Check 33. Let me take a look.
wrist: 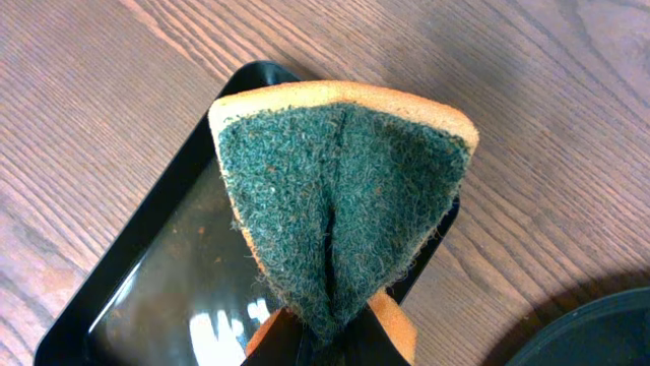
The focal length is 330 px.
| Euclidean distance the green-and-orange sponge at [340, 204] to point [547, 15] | 32.9 cm |
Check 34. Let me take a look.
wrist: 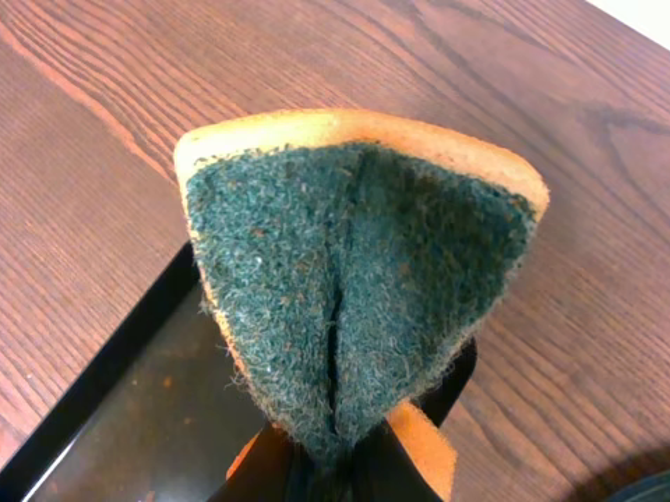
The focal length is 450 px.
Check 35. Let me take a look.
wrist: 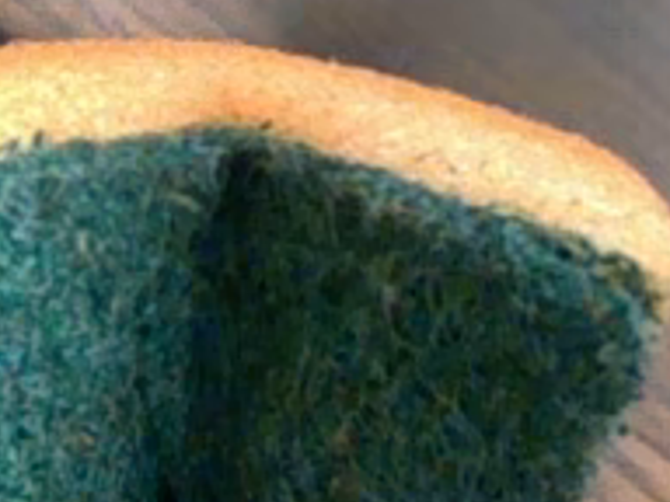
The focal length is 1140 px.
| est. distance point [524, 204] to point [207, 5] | 23.0 cm |
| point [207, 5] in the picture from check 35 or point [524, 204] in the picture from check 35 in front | point [524, 204] in the picture from check 35 |
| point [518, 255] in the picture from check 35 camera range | 6.3 cm |
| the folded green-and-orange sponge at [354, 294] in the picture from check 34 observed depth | 6.9 cm |
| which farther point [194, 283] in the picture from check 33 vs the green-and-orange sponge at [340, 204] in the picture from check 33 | point [194, 283] in the picture from check 33 |
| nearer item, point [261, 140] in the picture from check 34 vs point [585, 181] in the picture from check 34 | point [261, 140] in the picture from check 34 |
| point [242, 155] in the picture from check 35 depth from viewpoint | 6.7 cm |
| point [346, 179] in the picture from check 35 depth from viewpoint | 6.5 cm |
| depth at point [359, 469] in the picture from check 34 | 6.8 cm |
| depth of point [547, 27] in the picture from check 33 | 28.6 cm |
